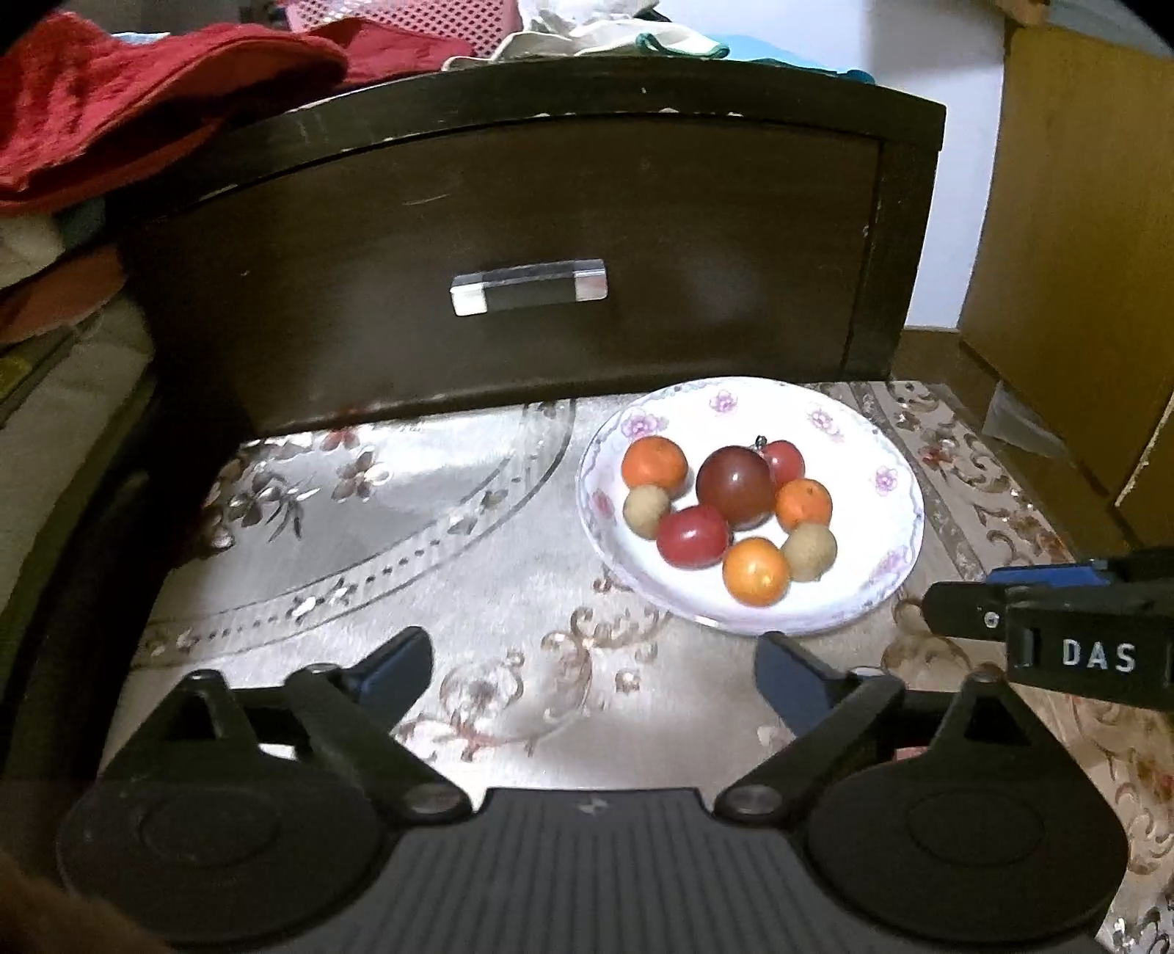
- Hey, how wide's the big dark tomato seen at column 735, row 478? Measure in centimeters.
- About 4.4 cm.
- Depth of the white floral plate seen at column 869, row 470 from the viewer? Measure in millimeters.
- About 283 mm.
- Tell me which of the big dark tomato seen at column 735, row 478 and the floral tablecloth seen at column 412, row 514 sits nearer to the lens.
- The big dark tomato.
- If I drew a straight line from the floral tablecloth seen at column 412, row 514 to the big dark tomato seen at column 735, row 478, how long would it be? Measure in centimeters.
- About 18.3 cm.
